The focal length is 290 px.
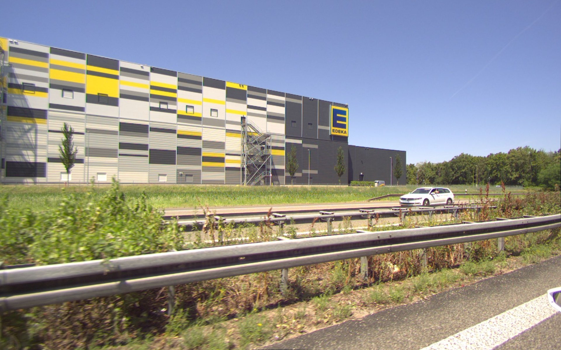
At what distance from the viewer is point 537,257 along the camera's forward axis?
574 centimetres

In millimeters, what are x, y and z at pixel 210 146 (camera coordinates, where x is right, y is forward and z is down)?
(-19481, 77371, -7981)

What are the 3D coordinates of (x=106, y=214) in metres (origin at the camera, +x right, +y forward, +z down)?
(-2.22, 3.62, 0.45)

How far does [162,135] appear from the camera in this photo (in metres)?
71.3

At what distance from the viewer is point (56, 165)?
6071 centimetres

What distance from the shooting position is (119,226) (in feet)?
10.0

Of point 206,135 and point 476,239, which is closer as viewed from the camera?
point 476,239

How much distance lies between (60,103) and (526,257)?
7791 cm

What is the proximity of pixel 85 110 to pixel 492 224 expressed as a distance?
7645 cm

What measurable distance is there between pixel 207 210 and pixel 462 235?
4.31 metres

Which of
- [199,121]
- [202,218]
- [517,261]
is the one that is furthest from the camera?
[199,121]

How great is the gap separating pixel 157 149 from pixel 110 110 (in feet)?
42.3

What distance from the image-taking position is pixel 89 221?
3.52 m

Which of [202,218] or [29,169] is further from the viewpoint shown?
[29,169]

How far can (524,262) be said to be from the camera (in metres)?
5.24

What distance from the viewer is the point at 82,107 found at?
63141 mm

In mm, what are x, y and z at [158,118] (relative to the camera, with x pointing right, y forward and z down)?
(-30607, 70971, -13828)

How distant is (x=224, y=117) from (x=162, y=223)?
259 feet

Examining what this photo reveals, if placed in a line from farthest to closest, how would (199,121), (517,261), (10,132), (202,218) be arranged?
1. (199,121)
2. (10,132)
3. (517,261)
4. (202,218)

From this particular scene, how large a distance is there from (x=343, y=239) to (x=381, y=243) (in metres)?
0.72

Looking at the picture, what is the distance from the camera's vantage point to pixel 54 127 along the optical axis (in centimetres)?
6055

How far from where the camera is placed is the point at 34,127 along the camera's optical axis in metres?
58.9

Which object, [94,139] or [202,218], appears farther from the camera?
[94,139]
